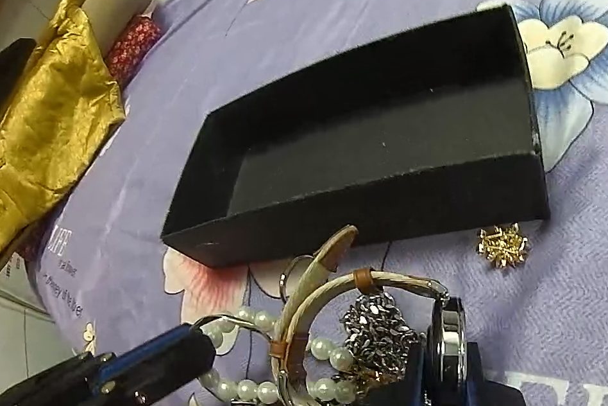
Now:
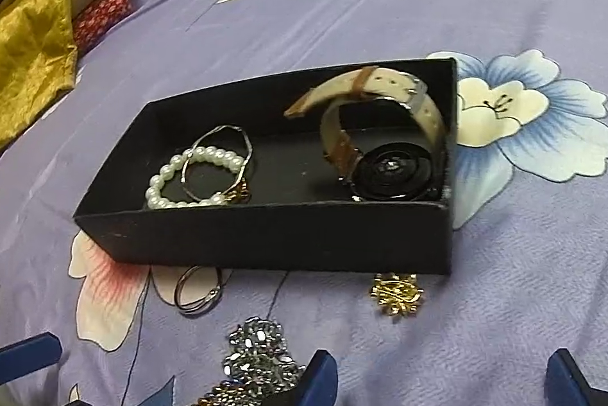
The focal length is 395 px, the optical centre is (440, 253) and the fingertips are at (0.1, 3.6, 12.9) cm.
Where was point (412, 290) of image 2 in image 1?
[517, 240]
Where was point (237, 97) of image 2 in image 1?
[298, 86]
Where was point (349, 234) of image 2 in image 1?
[445, 196]
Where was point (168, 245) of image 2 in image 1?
[263, 242]
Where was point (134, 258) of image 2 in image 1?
[230, 262]
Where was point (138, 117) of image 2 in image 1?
[203, 128]
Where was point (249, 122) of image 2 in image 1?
[315, 108]
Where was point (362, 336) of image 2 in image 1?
[475, 294]
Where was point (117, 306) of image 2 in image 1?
[222, 310]
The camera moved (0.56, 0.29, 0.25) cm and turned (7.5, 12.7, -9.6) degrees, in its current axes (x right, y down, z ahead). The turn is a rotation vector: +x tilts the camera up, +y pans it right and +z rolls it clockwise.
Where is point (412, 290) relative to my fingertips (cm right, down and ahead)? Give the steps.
In image 1: (517, 240)
Lens distortion: small
With the camera's turn undone = (517, 240) rotated by (-7.5, -12.7, 9.6) degrees = (426, 297)
Shift in x = 426 - 412 = 14 px
Pixels from centre = 426 - 440 = -14 px
Depth = (focal length * move right - pixels from centre * move ahead) / shift = (395 * 0.56 - (-14) * 0.25) / 14 = (221.2 - (-3.5)) / 14 = 224.7 / 14 = 16.1 cm
Right of the camera = (x - centre x) * depth / focal length = (412 - 440) * 16.1 / 395 = -1.1 cm
Down from the camera = (y - centre y) * depth / focal length = (290 - 253) * 16.1 / 395 = 1.5 cm
Offset = (right, down, depth) - fingertips = (-1.1, 1.5, 16.1) - (0.1, 3.6, 12.9) = (-1.2, -2.1, 3.2) cm
Would the fingertips close on that exact spot? no
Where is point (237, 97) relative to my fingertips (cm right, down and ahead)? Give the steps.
In image 1: (298, 86)
Lens distortion: too large to triangulate
Depth by eye: about 19.0 cm
Right of the camera: about -11.5 cm
Down from the camera: about -8.8 cm
Offset = (right, down, depth) - fingertips = (-11.5, -8.8, 19.0) - (0.1, 3.6, 12.9) = (-11.6, -12.4, 6.1) cm
Would the fingertips close on that exact spot? no
